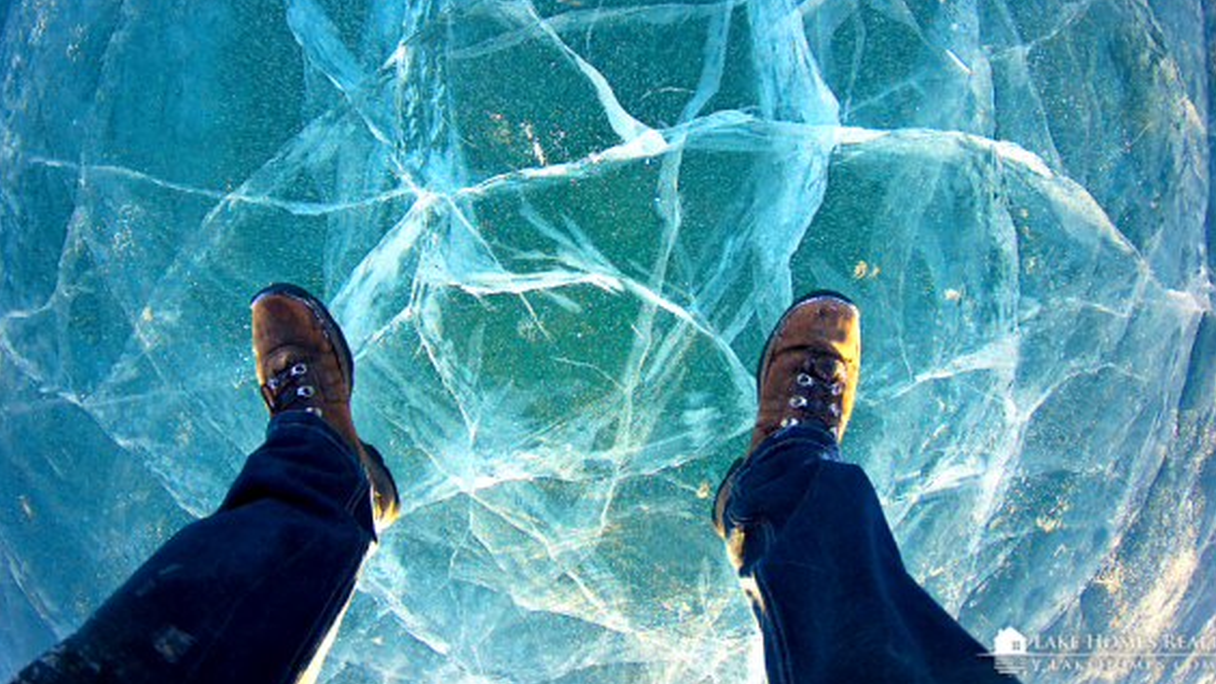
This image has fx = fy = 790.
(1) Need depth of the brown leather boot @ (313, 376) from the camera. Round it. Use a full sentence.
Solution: Judging by eye, the brown leather boot @ (313, 376) is 35 inches from the camera.
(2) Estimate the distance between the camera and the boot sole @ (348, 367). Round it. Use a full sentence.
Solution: The boot sole @ (348, 367) appears at a camera distance of 37 inches.
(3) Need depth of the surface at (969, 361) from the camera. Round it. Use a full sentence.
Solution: The surface at (969, 361) has a depth from the camera of 39 inches.
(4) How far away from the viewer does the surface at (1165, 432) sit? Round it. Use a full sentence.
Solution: The distance from the camera to the surface at (1165, 432) is 41 inches.
